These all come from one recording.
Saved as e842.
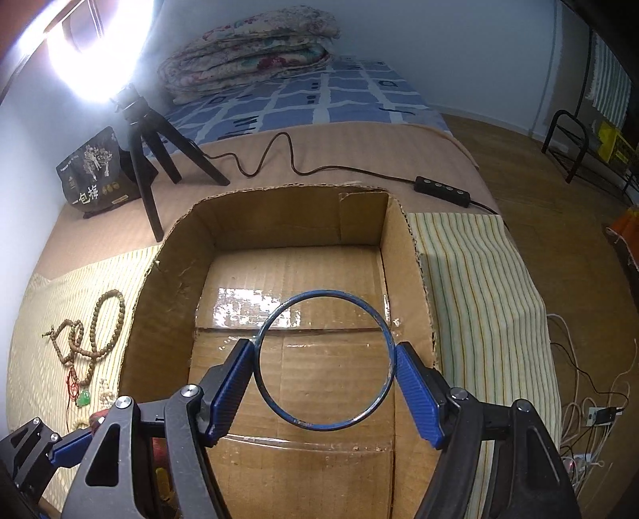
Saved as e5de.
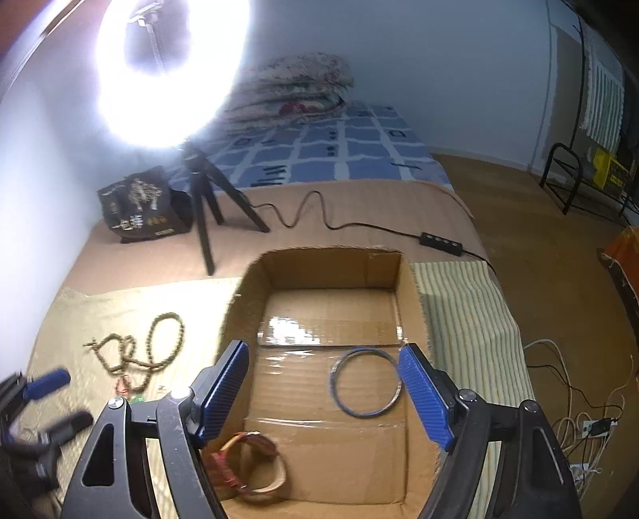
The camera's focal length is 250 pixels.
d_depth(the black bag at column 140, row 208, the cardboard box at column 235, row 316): 16 cm
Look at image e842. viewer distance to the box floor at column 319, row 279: 20 cm
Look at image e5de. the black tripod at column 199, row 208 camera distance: 31 cm
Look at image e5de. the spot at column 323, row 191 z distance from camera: 47 cm
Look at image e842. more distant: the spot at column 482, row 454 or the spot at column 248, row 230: The spot at column 248, row 230
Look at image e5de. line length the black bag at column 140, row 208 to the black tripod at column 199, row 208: 22 cm
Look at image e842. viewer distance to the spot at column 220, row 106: 59 cm
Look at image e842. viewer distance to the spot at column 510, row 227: 65 cm
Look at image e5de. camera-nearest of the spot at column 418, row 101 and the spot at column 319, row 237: The spot at column 319, row 237
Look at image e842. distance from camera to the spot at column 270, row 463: 13 cm
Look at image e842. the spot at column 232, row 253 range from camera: 22 cm
